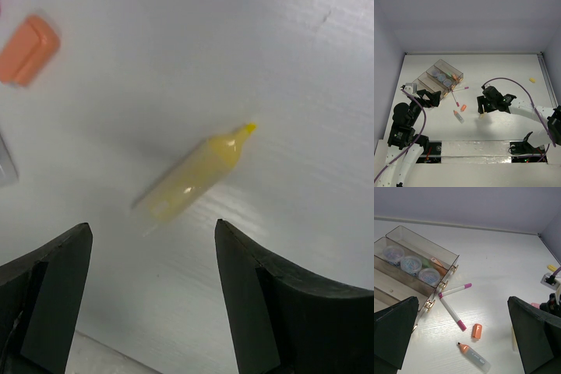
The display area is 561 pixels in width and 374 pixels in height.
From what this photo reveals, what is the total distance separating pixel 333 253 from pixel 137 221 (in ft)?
0.429

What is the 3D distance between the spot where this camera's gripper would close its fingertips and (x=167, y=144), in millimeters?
70

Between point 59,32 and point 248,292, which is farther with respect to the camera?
point 59,32

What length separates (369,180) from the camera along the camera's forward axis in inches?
7.35

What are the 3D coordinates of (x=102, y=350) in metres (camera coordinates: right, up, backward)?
(-0.075, -0.145, -0.265)

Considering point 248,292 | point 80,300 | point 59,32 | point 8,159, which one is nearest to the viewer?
point 248,292

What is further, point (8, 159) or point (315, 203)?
point (8, 159)

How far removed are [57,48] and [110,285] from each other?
17.7 centimetres

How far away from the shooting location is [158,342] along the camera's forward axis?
0.827ft

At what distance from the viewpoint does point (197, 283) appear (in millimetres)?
228

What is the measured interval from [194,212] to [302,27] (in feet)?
0.407

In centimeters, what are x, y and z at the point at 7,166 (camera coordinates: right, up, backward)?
(-13.5, 1.6, -22.0)

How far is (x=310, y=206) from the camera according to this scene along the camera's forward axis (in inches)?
7.75

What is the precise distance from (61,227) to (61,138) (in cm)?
7.0

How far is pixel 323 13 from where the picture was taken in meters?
0.165

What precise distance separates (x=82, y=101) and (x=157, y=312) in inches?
6.61

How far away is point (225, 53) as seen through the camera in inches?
6.98

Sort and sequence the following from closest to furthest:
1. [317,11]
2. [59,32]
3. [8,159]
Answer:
[317,11] < [59,32] < [8,159]

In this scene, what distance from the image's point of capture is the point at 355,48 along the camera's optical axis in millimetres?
167

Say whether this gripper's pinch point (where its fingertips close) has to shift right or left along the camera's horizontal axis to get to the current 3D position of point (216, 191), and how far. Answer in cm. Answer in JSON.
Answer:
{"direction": "right", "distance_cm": 3.6}

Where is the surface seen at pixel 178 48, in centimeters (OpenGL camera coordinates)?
(-0.5, 8.1, -18.0)

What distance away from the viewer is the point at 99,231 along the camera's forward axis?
0.746 feet

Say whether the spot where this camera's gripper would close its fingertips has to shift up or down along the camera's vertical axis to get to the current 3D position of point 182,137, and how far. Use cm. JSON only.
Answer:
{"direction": "up", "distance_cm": 5.2}

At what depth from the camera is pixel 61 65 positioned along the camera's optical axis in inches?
7.60

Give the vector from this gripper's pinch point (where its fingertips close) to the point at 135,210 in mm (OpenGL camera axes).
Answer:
(-19, 4, -67)

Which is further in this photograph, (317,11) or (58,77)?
(58,77)

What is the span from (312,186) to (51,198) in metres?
0.182
